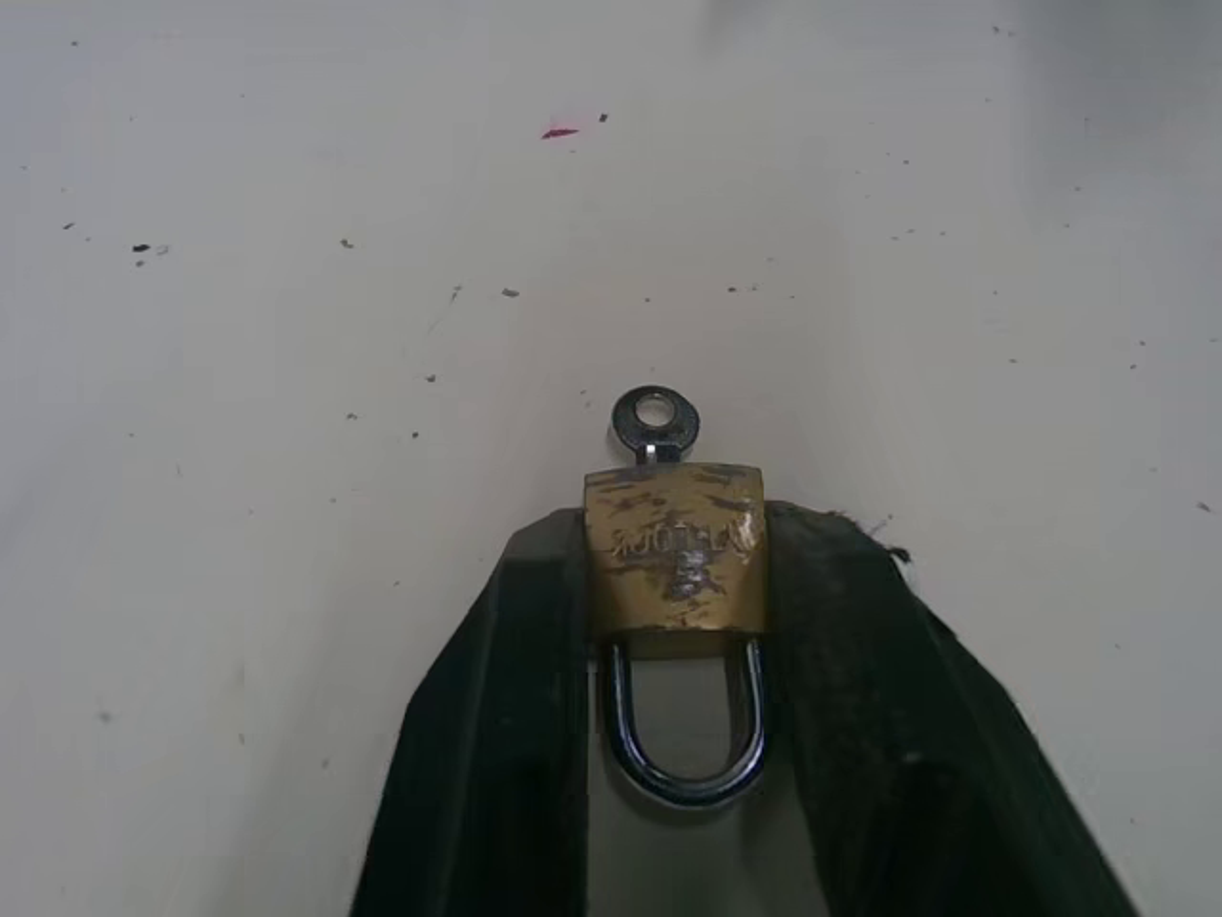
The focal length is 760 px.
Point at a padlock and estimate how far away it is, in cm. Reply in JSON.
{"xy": [676, 533], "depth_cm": 9.1}
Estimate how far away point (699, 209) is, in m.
0.131
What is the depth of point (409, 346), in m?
0.119
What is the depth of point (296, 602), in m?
0.098
